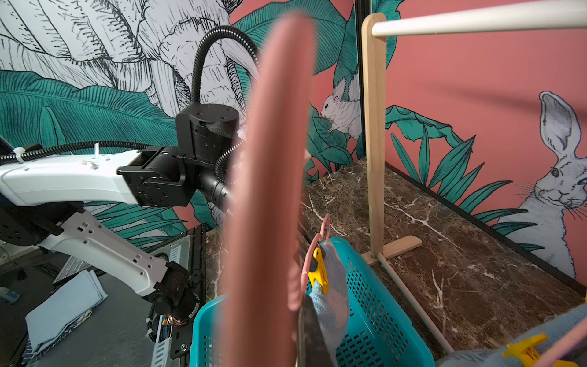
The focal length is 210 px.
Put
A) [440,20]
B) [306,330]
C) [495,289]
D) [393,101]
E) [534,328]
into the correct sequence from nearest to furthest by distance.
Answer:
1. [306,330]
2. [440,20]
3. [534,328]
4. [495,289]
5. [393,101]

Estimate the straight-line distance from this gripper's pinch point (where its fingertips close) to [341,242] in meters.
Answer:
0.372

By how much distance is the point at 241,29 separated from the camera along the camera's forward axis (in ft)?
1.776

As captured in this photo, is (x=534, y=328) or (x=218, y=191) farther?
(x=534, y=328)

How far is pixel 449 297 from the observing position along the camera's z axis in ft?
1.343

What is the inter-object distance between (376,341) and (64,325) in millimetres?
843

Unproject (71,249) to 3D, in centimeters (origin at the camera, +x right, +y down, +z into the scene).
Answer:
(-36.7, 9.4, 34.2)

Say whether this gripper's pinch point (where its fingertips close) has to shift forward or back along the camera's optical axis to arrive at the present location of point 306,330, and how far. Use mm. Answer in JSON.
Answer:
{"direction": "back", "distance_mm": 20}

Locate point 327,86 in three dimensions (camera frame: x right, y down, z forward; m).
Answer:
(0.126, -0.322, 0.697)

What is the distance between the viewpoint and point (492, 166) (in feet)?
1.493

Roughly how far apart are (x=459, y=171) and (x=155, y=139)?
0.844 metres

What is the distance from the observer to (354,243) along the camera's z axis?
1.831 feet

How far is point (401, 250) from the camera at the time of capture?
496 millimetres

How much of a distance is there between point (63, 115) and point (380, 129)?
0.740 m

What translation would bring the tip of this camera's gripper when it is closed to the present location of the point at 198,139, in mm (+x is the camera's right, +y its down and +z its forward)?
(-109, -104, 145)

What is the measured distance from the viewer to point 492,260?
1.424 ft

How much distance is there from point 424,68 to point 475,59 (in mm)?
119

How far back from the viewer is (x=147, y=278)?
1.357ft

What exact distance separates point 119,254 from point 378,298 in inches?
18.80

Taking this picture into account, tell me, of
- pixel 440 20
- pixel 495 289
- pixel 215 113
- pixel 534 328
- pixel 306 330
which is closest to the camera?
pixel 306 330

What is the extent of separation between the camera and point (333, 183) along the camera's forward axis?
76.7cm

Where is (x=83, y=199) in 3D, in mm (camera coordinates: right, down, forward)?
(-282, 13, 280)

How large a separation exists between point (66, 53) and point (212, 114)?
511 millimetres

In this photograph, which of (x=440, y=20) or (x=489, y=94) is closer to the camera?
(x=440, y=20)

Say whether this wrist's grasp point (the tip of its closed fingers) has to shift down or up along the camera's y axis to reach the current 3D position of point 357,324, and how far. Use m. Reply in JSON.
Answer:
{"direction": "down", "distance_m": 0.204}

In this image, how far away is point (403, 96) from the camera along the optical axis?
2.009 feet

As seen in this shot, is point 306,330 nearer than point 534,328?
Yes
